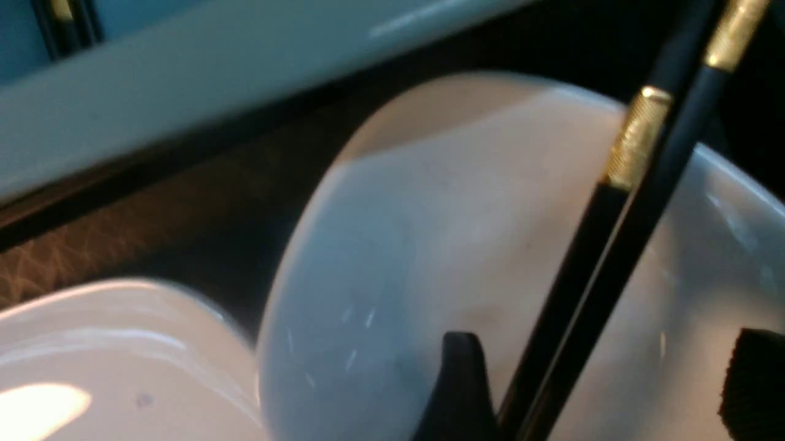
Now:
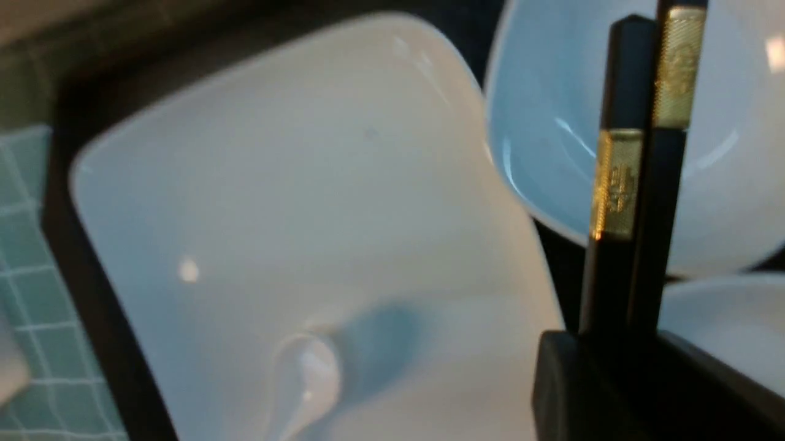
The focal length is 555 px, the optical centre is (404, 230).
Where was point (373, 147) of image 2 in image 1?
[146, 403]
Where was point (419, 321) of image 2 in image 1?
out of view
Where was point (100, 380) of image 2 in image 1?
out of view
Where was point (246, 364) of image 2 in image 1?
out of view
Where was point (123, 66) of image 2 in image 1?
out of view
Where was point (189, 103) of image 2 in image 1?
out of view
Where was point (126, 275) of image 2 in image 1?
out of view
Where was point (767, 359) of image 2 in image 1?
out of view
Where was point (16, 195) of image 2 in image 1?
out of view
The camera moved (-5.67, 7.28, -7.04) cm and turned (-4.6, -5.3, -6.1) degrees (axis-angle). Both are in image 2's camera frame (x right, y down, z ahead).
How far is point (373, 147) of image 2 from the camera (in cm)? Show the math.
In image 1: (146, 403)
Lens distortion: small
Corrected for the turn = (146, 403) rotated by (4.6, 5.3, 6.1) degrees = (197, 326)
Parallax in y = 326 - 147 = 179 px
Pixels from centre = 326 - 230 = 96 px
Depth = (focal length × move down - pixels from centre × move ahead) / parallax = (555 × 7.28 - 96 × (-7.04)) / 179 = (4040.4 - (-675.84)) / 179 = 4716.24 / 179 = 26.3 cm
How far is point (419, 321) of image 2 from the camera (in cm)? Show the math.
In image 1: out of view, so can't triangulate
Depth ≈ 28.2 cm
